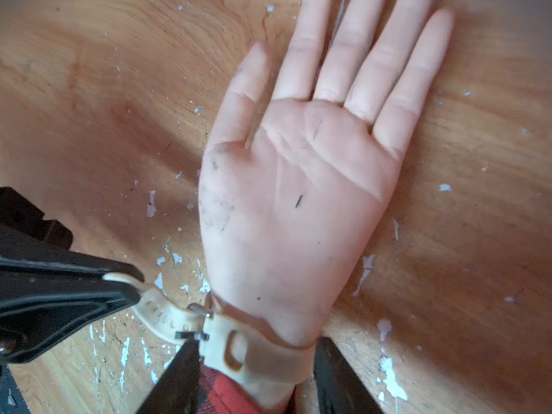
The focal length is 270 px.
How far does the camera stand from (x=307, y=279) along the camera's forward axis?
4.46 inches

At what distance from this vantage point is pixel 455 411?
120mm

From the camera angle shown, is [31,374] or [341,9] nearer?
[341,9]

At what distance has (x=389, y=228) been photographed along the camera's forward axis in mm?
134

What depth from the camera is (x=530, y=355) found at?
0.369ft

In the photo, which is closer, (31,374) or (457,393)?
(457,393)

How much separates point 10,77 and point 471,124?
0.466 m

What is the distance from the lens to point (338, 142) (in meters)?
0.117

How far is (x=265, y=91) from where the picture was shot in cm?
16.5

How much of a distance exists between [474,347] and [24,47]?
482 millimetres

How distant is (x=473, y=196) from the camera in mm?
122

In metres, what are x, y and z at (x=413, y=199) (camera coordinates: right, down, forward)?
(0.064, -0.003, 0.131)

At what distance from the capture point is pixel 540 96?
11.6 cm

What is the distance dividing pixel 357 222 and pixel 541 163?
0.246 feet

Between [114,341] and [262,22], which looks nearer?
[262,22]

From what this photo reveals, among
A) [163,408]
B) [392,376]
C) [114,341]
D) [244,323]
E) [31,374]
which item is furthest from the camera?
[31,374]

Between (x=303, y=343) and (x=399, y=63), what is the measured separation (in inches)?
4.71

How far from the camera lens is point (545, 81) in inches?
4.54

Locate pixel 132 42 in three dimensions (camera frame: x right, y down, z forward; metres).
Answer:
(-0.123, -0.131, 0.218)

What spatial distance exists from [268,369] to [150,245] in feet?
0.425

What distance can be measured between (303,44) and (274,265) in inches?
3.91

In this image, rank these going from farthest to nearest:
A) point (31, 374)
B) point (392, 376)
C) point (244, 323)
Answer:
1. point (31, 374)
2. point (392, 376)
3. point (244, 323)

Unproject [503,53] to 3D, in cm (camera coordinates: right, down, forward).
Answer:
(9.7, -6.1, 12.1)
